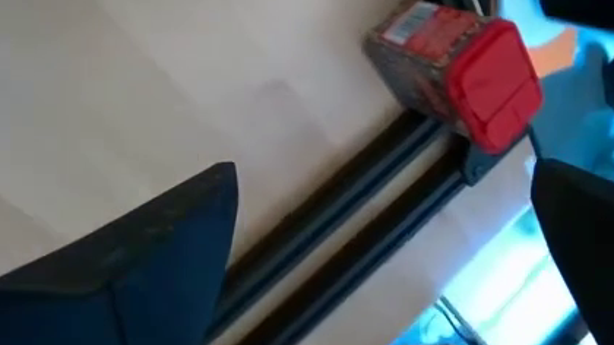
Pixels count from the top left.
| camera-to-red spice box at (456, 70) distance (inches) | 9.3 |
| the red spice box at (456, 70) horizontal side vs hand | right |
